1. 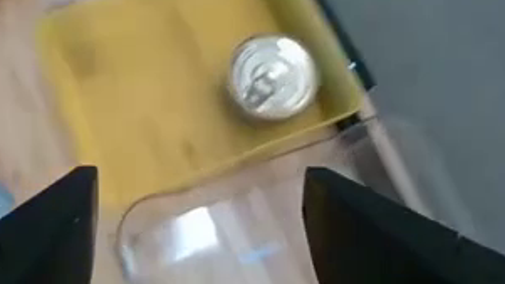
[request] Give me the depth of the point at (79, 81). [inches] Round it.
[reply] 21
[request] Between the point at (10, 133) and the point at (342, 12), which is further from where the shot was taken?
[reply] point at (342, 12)
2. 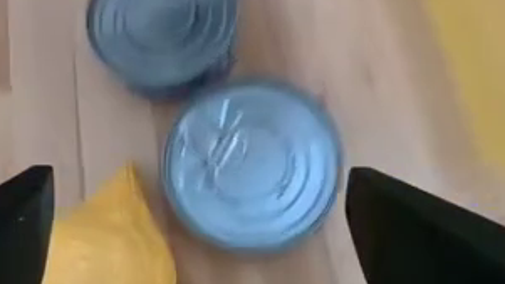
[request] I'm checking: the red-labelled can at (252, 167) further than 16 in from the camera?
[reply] nope
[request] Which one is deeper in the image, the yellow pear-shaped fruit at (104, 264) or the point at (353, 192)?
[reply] yellow pear-shaped fruit at (104, 264)
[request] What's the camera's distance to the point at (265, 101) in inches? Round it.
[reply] 11
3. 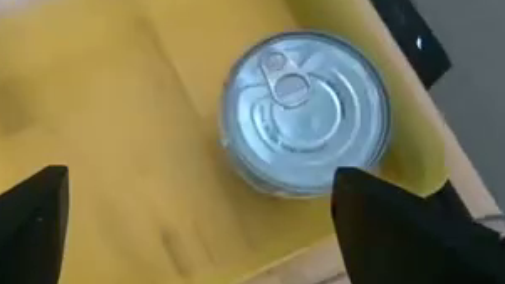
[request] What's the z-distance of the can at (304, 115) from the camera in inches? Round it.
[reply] 12
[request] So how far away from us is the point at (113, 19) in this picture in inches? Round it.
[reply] 14
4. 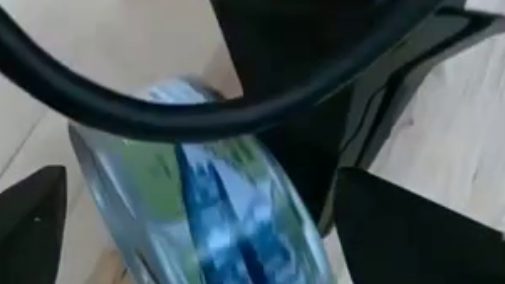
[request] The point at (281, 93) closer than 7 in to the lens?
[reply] yep
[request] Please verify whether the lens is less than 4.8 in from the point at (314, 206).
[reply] nope
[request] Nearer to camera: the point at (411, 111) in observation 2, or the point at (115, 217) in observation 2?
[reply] point at (115, 217) in observation 2
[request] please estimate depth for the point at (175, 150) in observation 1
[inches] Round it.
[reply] 21
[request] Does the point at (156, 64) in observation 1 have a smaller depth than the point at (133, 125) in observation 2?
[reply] nope
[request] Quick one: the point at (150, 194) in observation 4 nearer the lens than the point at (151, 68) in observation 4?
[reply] yep
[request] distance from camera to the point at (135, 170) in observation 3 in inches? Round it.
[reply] 14
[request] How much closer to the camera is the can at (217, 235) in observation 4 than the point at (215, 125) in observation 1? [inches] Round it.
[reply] 17
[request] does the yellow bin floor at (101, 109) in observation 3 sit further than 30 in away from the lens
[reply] nope
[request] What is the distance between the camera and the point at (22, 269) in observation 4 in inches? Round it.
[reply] 3
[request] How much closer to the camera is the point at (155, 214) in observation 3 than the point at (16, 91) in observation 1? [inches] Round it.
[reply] 6
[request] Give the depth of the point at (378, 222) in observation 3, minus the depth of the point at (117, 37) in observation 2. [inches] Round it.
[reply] -8
